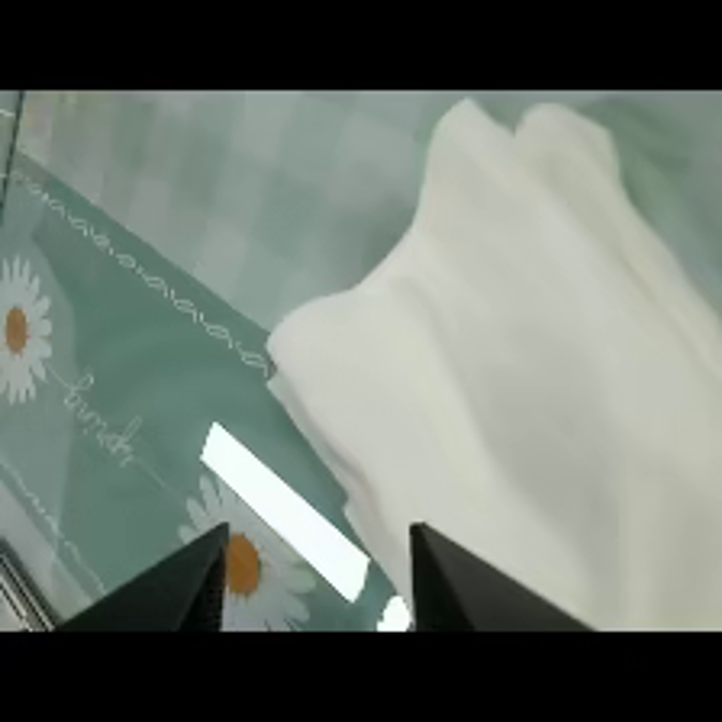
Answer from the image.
Let me know the depth of the spot at (143, 207). Roughly is fine. Don't use digits.

forty-eight centimetres

Tell me the distance from the camera to the spot at (49, 381). Roughly is fine. Don't use digits.

fifty-nine centimetres

Does the spot at (704, 330) or the spot at (272, 278) sit farther from the camera?

the spot at (272, 278)

What's the depth to the spot at (655, 614)? Roughly is fine. Don't use digits.

twenty-seven centimetres

How do the spot at (494, 585) and the spot at (588, 272) compare, which is closer to the camera?

the spot at (494, 585)

